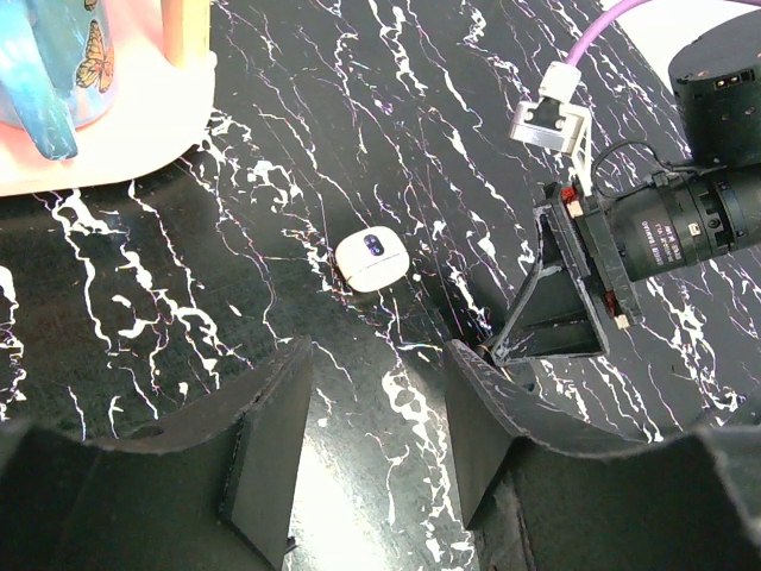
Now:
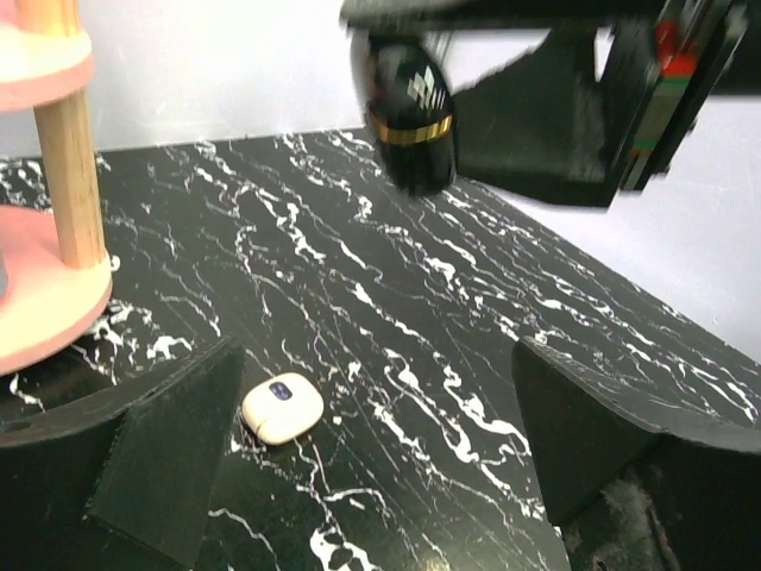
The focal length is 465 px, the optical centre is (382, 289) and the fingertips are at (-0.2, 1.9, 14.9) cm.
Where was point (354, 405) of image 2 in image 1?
[434, 265]
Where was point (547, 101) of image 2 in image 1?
out of view
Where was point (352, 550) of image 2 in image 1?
[414, 393]
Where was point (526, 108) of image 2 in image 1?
out of view
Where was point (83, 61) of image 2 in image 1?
out of view
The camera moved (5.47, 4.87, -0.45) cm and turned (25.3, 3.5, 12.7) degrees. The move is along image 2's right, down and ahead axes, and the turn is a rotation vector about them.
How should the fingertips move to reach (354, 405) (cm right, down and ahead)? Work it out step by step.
Match in image 1: (434, 265)
Lens distortion: small
Corrected for the turn = (434, 265) rotated by (-25.3, -3.5, -12.7) degrees = (425, 469)
Disparity in x = 425 − 354 = 71 px
Pixels from centre = 425 − 382 = 43 px
Depth = (focal length × move right − pixels from centre × move ahead) / disparity = (465 × 5.47 − 43 × (-0.45)) / 71 = (2543.55 − (-19.35)) / 71 = 2562.9 / 71 = 36.1 cm
Right of the camera = (x − centre x) × depth / focal length = (354 − 382) × 36.1 / 465 = -2.2 cm
Down from the camera = (y − centre y) × depth / focal length = (405 − 289) × 36.1 / 465 = 9.0 cm
From the fingertips = (right, down, depth) − fingertips = (-2.2, 9.0, 36.1) − (-0.2, 1.9, 14.9) = (-2.0, 7.1, 21.2) cm
Between the fingers? no
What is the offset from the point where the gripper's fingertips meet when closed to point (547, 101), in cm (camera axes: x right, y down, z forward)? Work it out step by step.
Match in image 1: out of view, so can't triangulate
Depth ≈ 15.5 cm
Right of the camera = (x − centre x) × depth / focal length = (547 − 382) × 15.5 / 465 = 5.5 cm
Down from the camera = (y − centre y) × depth / focal length = (101 − 289) × 15.5 / 465 = -6.3 cm
From the fingertips = (right, down, depth) − fingertips = (5.5, -6.3, 15.5) − (-0.2, 1.9, 14.9) = (5.7, -8.2, 0.6) cm
Between the fingers? no
